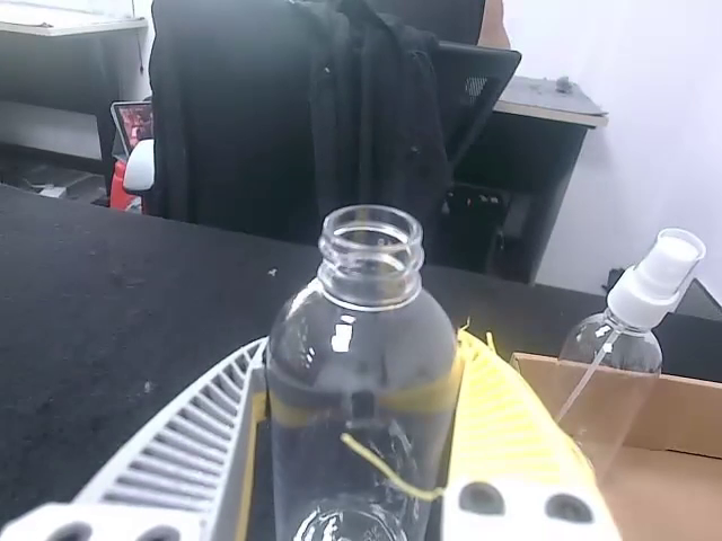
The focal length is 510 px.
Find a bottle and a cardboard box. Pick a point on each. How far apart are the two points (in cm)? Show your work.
Bottle: pixel (364, 366), depth ~ 10.2 cm
Cardboard box: pixel (660, 487), depth ~ 28.2 cm
Offset in the image plane ~ 19.7 cm
Depth offset = 28.2 - 10.2 = 18.0 cm
Total distance = sqrt(offset in the image plane**2 + depth offset**2) = sqrt(19.7**2 + 18.0**2) = 26.7 cm
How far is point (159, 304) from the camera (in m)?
0.38
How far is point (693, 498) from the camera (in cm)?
27.8
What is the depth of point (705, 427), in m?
0.29
